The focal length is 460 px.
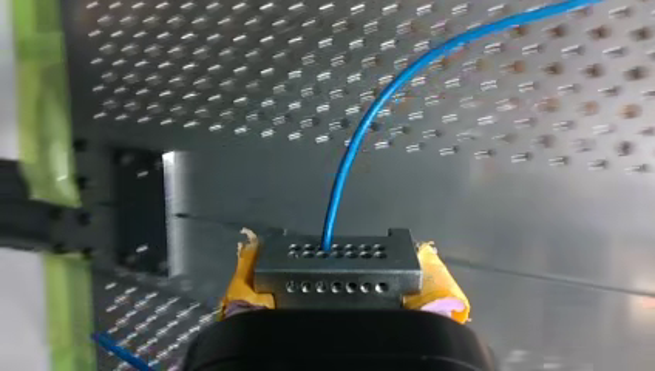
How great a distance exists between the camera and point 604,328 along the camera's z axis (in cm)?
27.2

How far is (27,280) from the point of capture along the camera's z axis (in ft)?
1.371

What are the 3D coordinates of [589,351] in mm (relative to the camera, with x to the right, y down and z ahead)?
(154, 91, 277)

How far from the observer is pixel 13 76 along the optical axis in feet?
1.232

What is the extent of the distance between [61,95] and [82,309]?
0.180 meters

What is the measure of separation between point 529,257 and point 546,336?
1.98 inches

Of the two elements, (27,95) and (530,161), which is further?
(27,95)

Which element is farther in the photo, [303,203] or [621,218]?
[303,203]

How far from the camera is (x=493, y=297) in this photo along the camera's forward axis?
0.946 ft

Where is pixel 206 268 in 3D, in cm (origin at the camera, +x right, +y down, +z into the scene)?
(-9.4, 5.3, 35.3)

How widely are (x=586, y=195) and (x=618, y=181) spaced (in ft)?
0.057

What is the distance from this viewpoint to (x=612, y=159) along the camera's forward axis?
25.4cm

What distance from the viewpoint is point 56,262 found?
1.312 ft

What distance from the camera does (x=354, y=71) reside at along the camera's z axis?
288mm

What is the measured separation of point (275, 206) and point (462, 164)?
128 millimetres

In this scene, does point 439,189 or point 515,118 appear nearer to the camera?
point 515,118

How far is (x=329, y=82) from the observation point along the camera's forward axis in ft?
0.966

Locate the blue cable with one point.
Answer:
(363, 130)

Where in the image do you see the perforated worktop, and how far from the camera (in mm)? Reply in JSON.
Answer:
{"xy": [192, 70], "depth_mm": 323}
